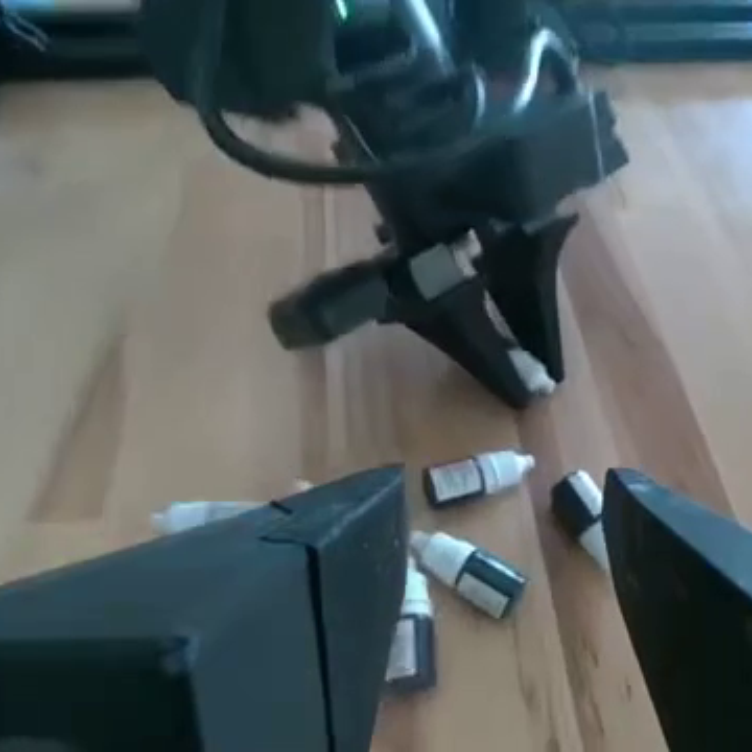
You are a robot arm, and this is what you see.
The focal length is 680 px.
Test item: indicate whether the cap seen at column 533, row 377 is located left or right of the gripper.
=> Right
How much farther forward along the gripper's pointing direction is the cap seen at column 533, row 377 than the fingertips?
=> Around 209 mm
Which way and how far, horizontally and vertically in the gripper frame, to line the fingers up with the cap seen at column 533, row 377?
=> 29 mm to the right / 57 mm down
